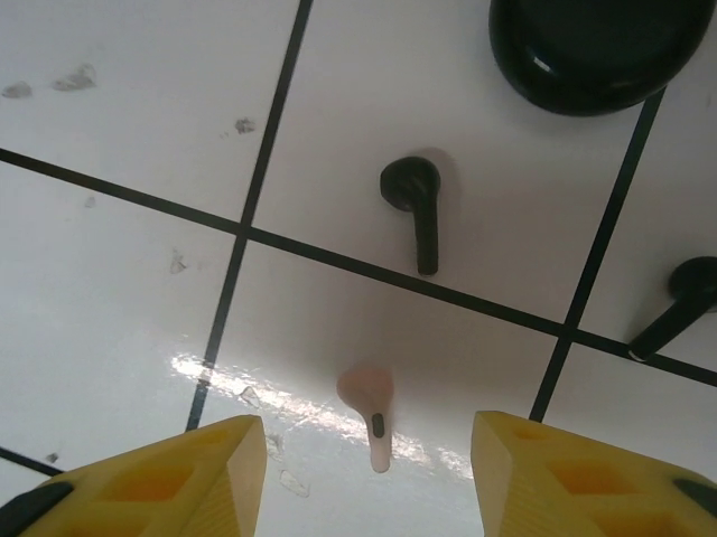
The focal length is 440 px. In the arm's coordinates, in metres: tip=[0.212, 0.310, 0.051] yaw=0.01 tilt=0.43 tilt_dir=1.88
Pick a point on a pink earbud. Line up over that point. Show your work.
Pink earbud: at (371, 411)
Where the gripper would land: (385, 380)
Error right in the picture ~ -0.004 m
Error up in the picture ~ -0.008 m
Picture right, in the arm's axes = (cos(yaw), sin(yaw)) = (cos(0.01), sin(0.01)) = (1.000, 0.010)
Picture up, in the arm's axes = (-sin(yaw), cos(yaw)) = (-0.010, 1.000)
Move = error right * picture right + error up * picture up = -0.004 * (1.000, 0.010) + (-0.008) * (-0.010, 1.000) = (-0.004, -0.008) m
Goal = tip + move = (0.212, 0.310) + (-0.004, -0.008) = (0.208, 0.302) m
Distance to move = sqrt((-0.004)**2 + (-0.008)**2) = 0.009 m
Lined up already (within 0.02 m)? 0.009 < 0.02, so yes
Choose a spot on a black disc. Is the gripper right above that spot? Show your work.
Black disc: at (593, 44)
Where the gripper would land: (385, 380)
Error right in the picture ~ 0.052 m
Error up in the picture ~ 0.086 m
Picture right, in the arm's axes = (cos(yaw), sin(yaw)) = (cos(0.01), sin(0.01)) = (1.000, 0.010)
Picture up, in the arm's axes = (-sin(yaw), cos(yaw)) = (-0.010, 1.000)
Move = error right * picture right + error up * picture up = 0.052 * (1.000, 0.010) + 0.086 * (-0.010, 1.000) = (0.051, 0.087) m
Goal = tip + move = (0.212, 0.310) + (0.051, 0.087) = (0.263, 0.397) m
Distance to move = sqrt(0.051**2 + 0.087**2) = 0.101 m
Lined up (within 0.02 m)? 0.101 >= 0.02, so no
